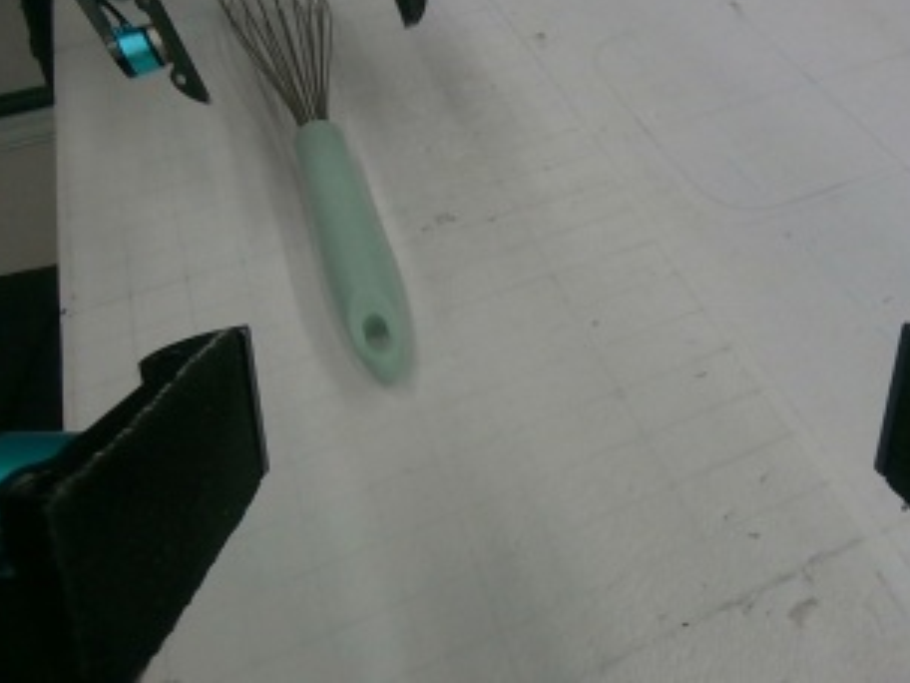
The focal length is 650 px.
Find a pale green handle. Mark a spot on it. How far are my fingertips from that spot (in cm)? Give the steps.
Where the fingertips would meet: pixel (550, 360), depth ~ 11.2 cm
Pale green handle: pixel (360, 271), depth ~ 25.1 cm
Ahead = object depth - fingertip depth = 25.1 - 11.2 = 13.9 cm
Right of the fingertips ~ -6.2 cm
Down from the fingertips ~ -2.6 cm
Total distance = sqrt(ahead**2 + right**2 + down**2) = sqrt(13.9**2 + (-6.2)**2 + (-2.6)**2) = 15.4 cm
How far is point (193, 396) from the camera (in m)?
0.07
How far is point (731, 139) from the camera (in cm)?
31.6
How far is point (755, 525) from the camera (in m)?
0.21
